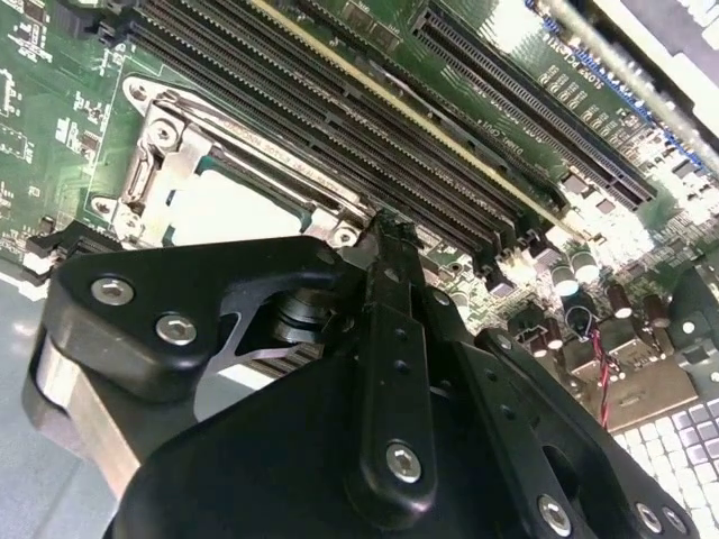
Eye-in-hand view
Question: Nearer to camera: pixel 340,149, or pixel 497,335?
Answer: Closer: pixel 497,335

